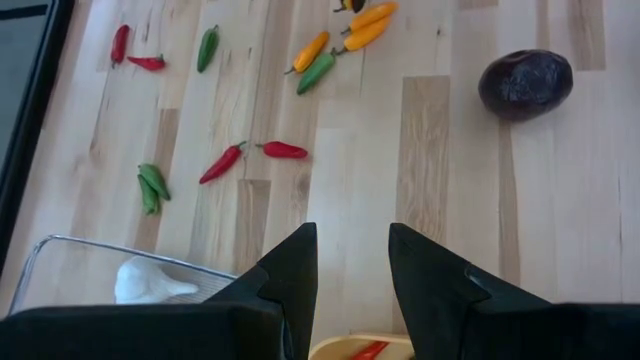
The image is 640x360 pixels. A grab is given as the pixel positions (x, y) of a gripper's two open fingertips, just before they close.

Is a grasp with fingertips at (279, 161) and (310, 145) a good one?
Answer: No

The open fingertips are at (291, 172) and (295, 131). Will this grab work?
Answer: Yes

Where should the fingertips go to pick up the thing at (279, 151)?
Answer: [[282, 168], [288, 134]]

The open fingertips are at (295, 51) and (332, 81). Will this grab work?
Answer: Yes

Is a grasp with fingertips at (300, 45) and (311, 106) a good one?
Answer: No

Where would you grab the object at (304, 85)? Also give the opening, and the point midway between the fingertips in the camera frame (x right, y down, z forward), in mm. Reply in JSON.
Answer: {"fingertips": [[297, 52], [334, 77]], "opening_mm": 57, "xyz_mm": [-9, -131, 357]}

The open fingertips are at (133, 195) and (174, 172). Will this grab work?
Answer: Yes

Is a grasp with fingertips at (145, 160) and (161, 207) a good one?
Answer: No

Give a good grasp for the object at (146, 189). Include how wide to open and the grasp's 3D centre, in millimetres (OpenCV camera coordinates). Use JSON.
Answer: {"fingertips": [[138, 195], [171, 178]], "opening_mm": 48, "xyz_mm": [-197, 4, 378]}

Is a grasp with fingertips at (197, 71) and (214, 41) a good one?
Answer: No

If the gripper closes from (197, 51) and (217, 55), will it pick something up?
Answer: Yes

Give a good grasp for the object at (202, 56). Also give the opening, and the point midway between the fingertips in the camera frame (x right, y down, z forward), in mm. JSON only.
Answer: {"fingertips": [[197, 49], [219, 53]], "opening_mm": 33, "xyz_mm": [-142, -163, 398]}

